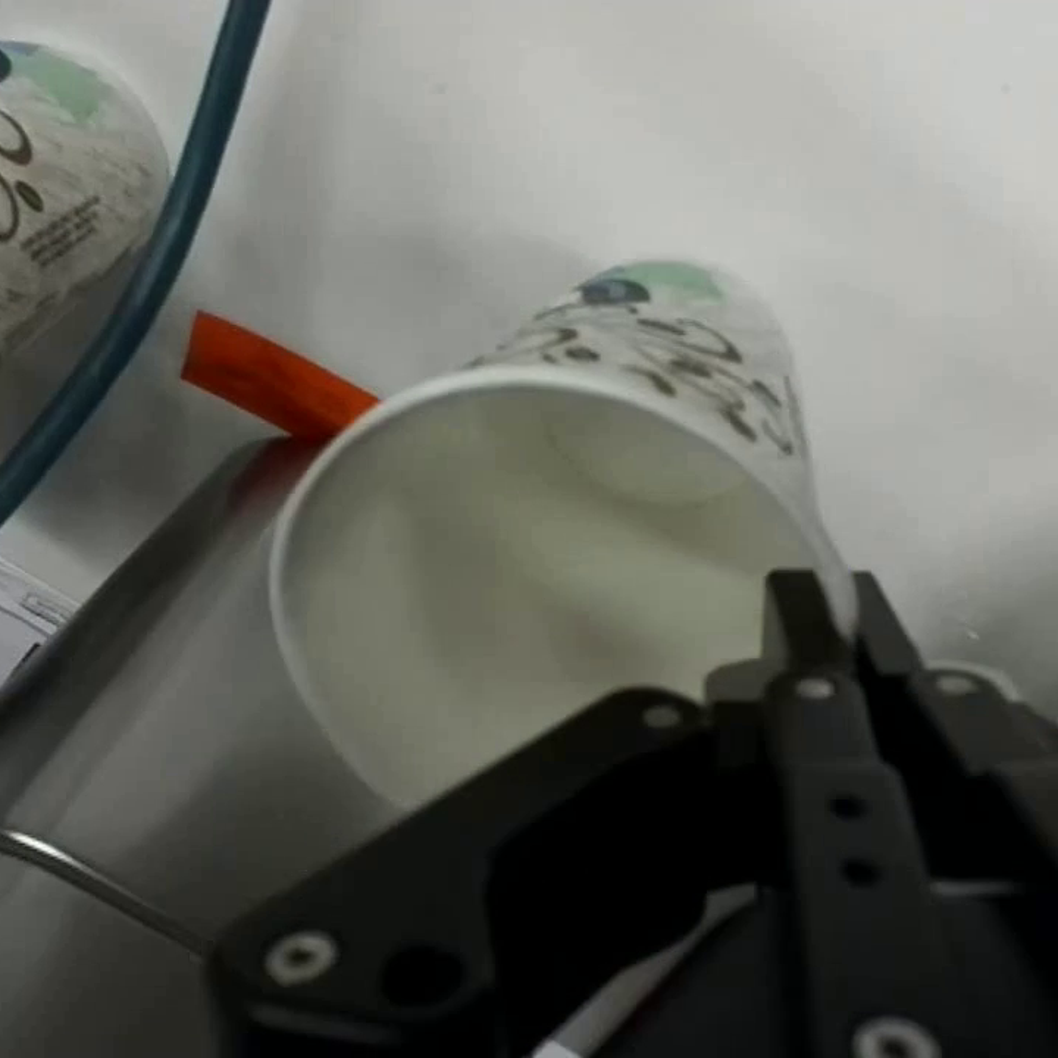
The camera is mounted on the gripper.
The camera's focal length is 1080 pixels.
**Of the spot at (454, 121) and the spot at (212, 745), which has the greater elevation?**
the spot at (212, 745)

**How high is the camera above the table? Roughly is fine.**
295 mm

